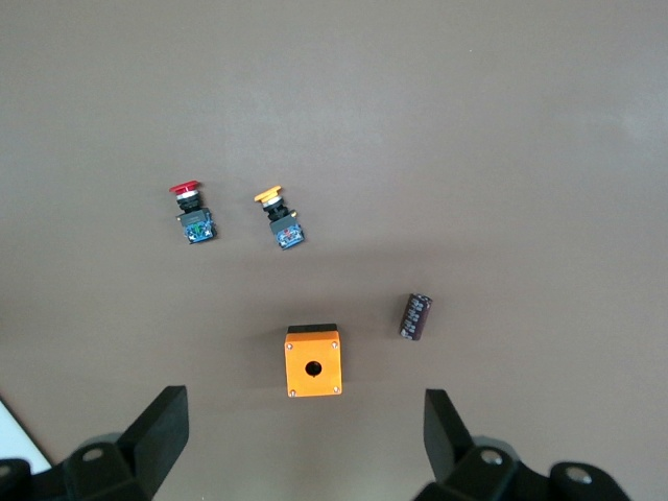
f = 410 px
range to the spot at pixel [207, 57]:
51.1 cm
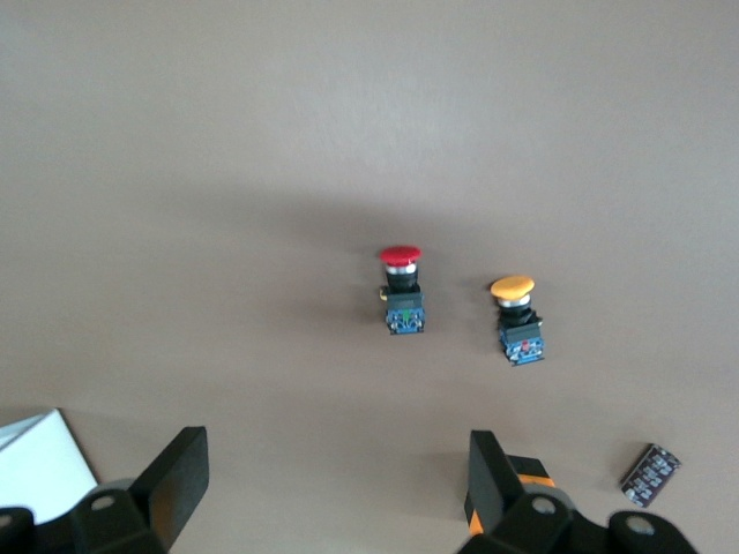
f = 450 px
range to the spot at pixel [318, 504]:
49.6 cm
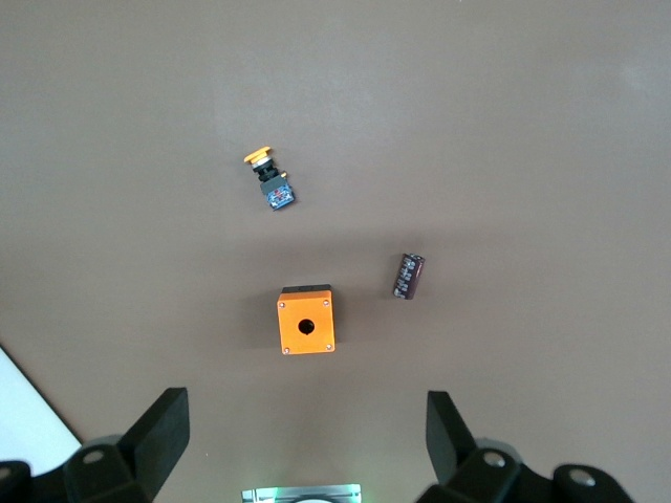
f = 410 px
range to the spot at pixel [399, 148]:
55.0 cm
